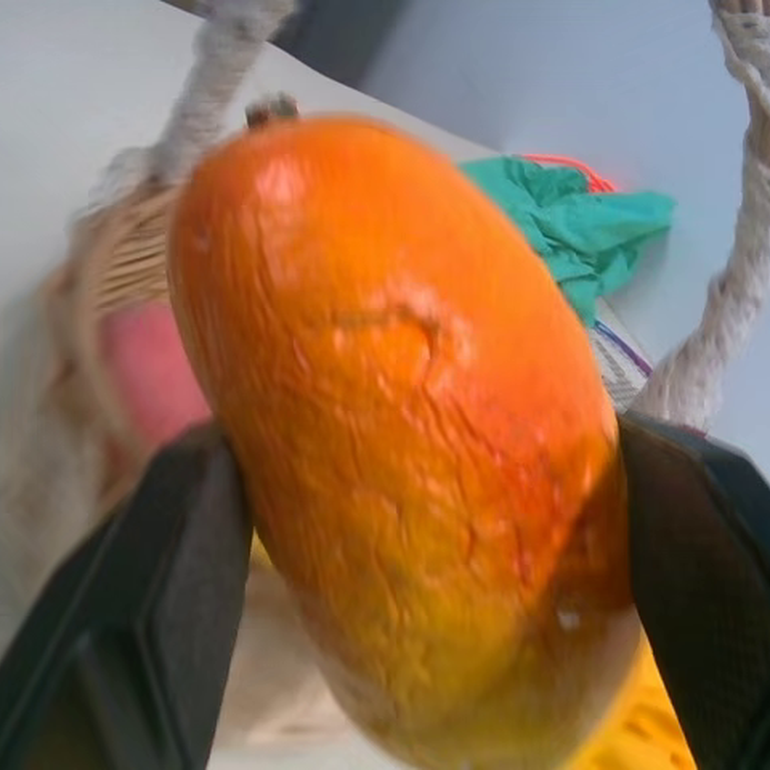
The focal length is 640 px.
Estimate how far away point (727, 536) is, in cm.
6.5
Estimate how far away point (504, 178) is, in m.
0.689
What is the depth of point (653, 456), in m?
0.080
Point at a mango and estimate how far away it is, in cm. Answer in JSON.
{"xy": [397, 435], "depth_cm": 7.3}
